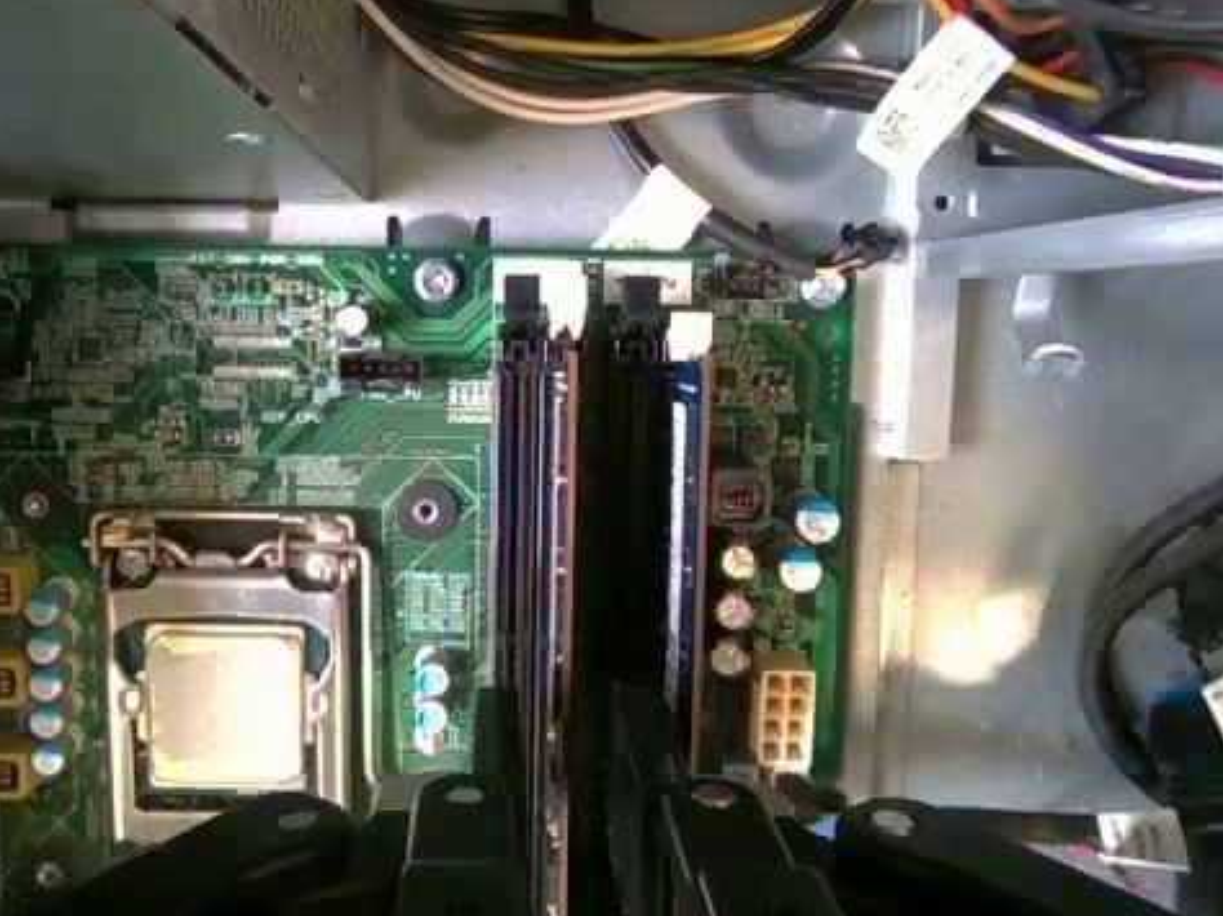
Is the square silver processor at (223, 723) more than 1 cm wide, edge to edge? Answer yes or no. yes
